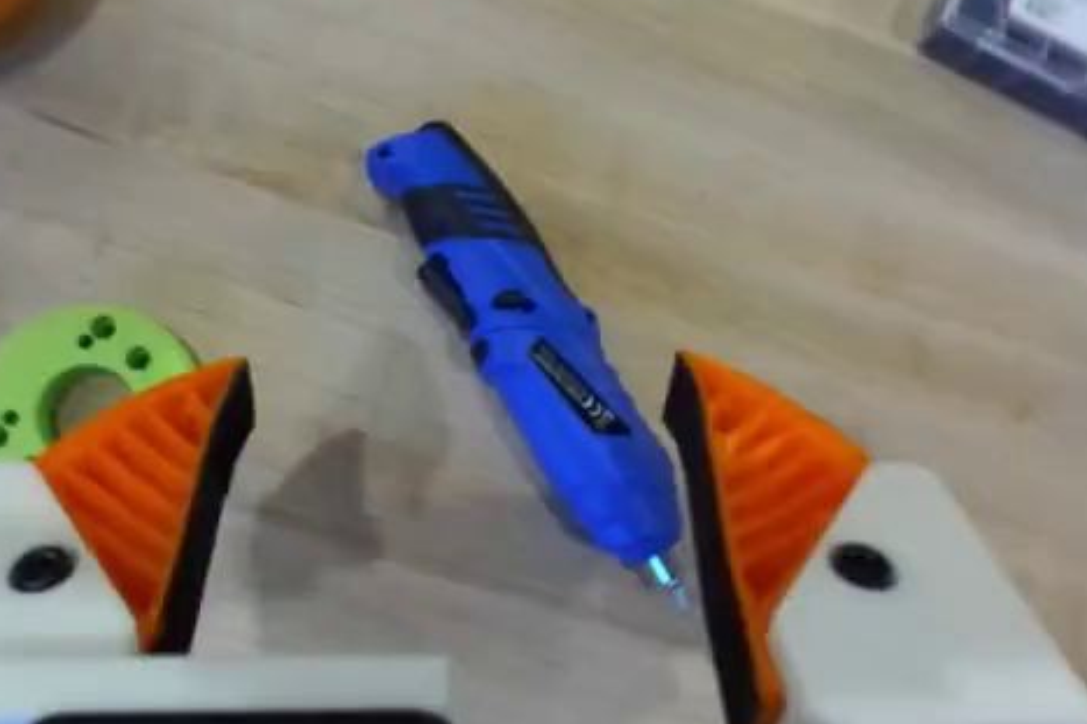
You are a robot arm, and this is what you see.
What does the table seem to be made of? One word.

Wood

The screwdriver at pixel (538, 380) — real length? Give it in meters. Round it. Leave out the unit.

0.22

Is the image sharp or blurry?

Slightly blurry

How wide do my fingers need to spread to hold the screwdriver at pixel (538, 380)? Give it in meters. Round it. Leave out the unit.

0.05

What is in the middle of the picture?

It is a blue and black electric screwdriver.

